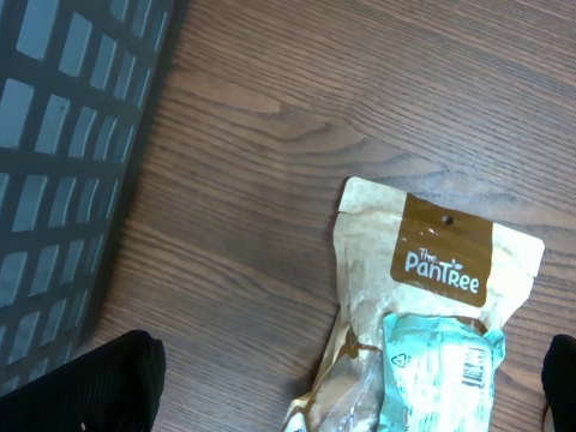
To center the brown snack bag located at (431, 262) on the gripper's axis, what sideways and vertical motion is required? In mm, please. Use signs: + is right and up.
57, -68
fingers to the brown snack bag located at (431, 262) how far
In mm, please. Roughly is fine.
173
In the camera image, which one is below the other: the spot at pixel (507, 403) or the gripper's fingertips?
the spot at pixel (507, 403)
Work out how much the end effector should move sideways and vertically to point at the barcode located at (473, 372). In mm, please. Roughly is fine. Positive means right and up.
78, -117
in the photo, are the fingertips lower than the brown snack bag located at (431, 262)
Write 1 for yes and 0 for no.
1
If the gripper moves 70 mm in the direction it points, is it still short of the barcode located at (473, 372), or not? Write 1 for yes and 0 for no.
1
